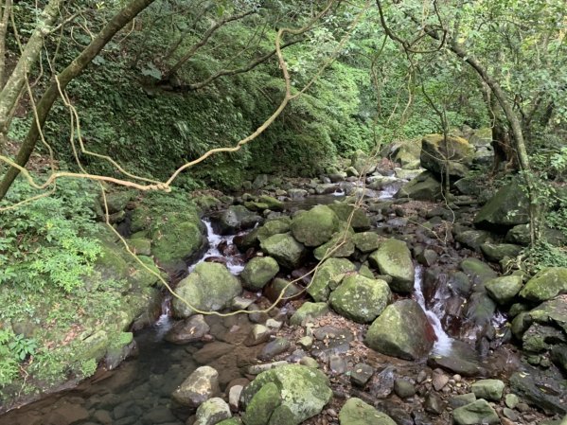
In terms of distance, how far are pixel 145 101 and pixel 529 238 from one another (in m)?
8.57

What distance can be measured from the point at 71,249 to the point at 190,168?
17.7 feet

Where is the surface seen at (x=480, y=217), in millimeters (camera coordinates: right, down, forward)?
(3831, 92, 7727)

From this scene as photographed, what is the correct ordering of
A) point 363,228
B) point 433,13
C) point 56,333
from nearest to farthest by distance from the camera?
point 56,333
point 433,13
point 363,228

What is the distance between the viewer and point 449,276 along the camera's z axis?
6.73 m

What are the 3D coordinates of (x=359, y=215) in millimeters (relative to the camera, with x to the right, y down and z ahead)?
(1621, 61, 8502)

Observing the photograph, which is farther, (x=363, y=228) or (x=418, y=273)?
(x=363, y=228)

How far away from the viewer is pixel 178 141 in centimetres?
997

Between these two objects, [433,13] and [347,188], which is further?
[347,188]

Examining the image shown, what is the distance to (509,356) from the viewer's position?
17.7ft

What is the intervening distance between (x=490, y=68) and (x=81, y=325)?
7.96m

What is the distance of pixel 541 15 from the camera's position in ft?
21.5

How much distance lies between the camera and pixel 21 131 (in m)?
6.59

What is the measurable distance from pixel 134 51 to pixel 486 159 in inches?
377

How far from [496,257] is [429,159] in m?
5.04

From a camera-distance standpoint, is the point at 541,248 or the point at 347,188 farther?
the point at 347,188

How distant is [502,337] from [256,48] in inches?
328

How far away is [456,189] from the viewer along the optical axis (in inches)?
422

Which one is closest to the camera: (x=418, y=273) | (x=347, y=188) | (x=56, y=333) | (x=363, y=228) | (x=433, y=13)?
(x=56, y=333)

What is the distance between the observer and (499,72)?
280 inches

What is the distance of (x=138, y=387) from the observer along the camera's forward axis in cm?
493

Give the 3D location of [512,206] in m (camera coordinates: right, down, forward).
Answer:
(4.15, -0.10, 7.20)

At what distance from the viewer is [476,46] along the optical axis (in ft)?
23.9
